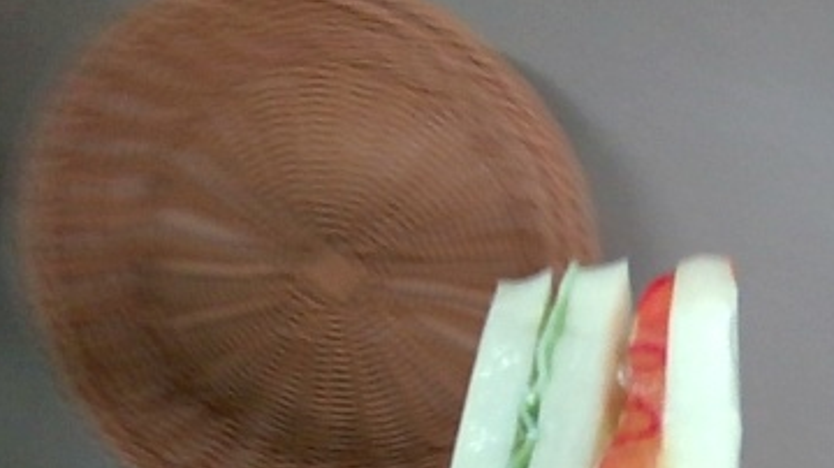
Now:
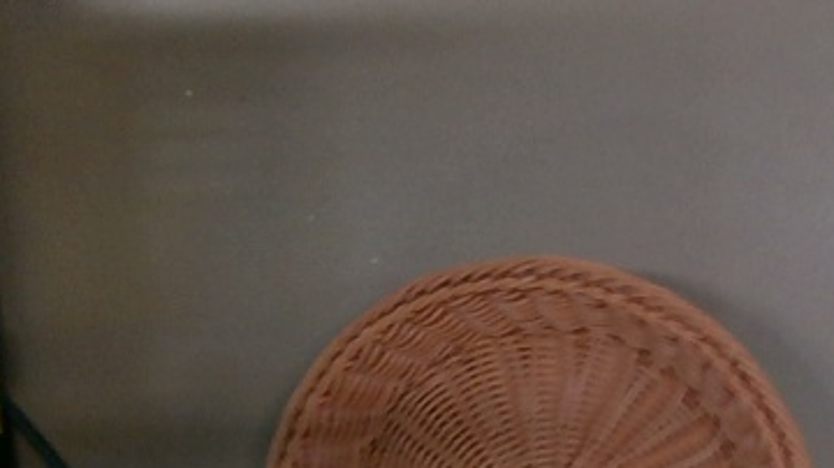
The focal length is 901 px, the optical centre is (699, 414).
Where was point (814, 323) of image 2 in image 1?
[666, 183]
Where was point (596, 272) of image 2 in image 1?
[459, 34]
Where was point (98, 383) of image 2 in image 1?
out of view
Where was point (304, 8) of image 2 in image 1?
out of view
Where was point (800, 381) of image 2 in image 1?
[631, 234]
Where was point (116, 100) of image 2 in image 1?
out of view
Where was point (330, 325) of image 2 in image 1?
out of view
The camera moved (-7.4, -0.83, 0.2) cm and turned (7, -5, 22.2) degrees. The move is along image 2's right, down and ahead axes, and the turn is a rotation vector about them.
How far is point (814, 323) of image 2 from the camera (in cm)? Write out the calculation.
Same point in image 1: (666, 183)
Lens distortion: small
Corrected for the turn = (666, 183) rotated by (-7, 5, -22.2) degrees = (681, 309)
Disparity in x = 681 - 814 = -133 px
Pixels from centre = 681 - 699 = -18 px
Depth = (focal length * move right - pixels from centre * move ahead) / disparity = (901 * (-7.4) - (-18) * 0.2) / (-133) = (-6667.4 - (-3.6)) / (-133) = -6663.8 / (-133) = 50.1 cm
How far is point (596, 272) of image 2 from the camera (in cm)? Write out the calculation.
Same point in image 1: (459, 34)
Lens distortion: small
Corrected for the turn = (459, 34) rotated by (-7, 5, -22.2) degrees = (450, 258)
Disparity in x = 450 - 596 = -146 px
Pixels from centre = 450 - 699 = -249 px
Depth = (focal length * move right - pixels from centre * move ahead) / disparity = (901 * (-7.4) - (-249) * 0.2) / (-146) = (-6667.4 - (-49.8)) / (-146) = -6617.6 / (-146) = 45.3 cm
